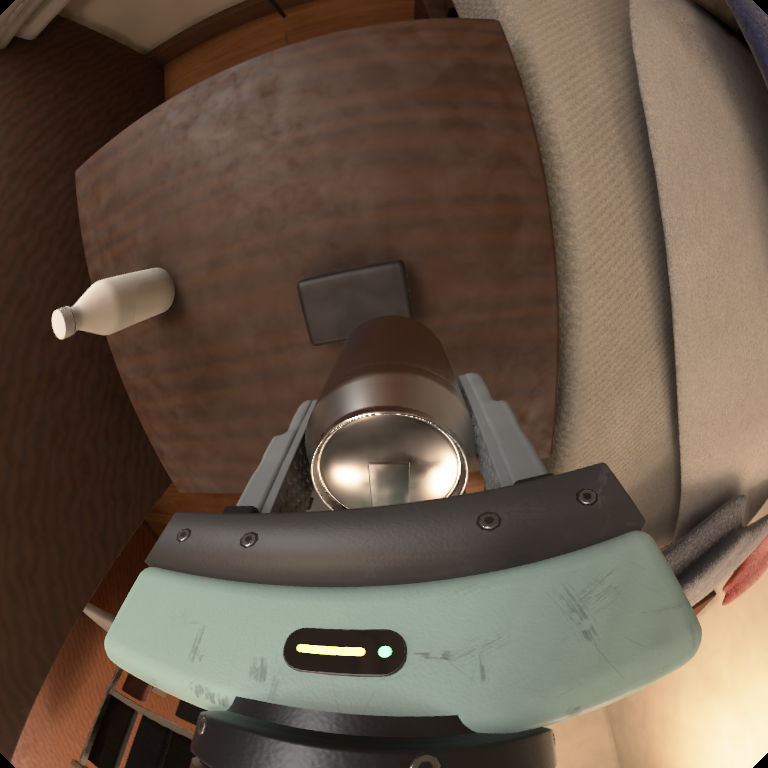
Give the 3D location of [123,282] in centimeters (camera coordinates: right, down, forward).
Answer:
(-36.2, -14.1, 32.8)

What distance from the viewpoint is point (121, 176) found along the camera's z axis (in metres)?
0.351

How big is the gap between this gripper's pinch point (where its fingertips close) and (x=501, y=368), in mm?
372

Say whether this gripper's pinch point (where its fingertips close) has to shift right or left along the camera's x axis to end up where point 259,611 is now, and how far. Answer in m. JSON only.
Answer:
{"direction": "left", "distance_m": 0.025}

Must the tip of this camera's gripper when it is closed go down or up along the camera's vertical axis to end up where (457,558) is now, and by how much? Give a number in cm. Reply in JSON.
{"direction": "down", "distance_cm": 2.0}

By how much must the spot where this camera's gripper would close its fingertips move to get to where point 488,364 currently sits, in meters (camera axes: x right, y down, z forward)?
(0.157, -0.040, 0.322)

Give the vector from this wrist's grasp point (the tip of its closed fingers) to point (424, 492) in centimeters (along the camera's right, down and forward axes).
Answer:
(1.1, 2.9, -4.1)

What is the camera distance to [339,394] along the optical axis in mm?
106

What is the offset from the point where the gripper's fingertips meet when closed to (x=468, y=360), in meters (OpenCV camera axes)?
(0.124, -0.046, 0.321)

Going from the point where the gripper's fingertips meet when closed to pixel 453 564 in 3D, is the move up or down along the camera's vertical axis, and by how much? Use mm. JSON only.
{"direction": "down", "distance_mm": 20}

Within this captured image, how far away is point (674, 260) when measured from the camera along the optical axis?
33.3 centimetres

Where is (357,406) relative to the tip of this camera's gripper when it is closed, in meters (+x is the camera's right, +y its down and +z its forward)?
(-0.012, -0.003, -0.053)

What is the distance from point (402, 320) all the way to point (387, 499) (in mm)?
96

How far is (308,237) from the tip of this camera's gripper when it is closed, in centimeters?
35.2

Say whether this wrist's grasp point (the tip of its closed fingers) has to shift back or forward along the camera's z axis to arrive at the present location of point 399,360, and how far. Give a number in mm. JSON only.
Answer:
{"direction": "back", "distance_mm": 36}

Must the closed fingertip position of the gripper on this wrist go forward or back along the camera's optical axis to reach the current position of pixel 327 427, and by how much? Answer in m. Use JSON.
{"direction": "back", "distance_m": 0.050}

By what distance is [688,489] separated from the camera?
51.4 centimetres

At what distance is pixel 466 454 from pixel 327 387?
5.6 cm

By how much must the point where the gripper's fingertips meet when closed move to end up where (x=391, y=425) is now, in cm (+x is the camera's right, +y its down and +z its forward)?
(-0.1, 0.3, -5.3)

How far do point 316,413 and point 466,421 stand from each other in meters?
0.053
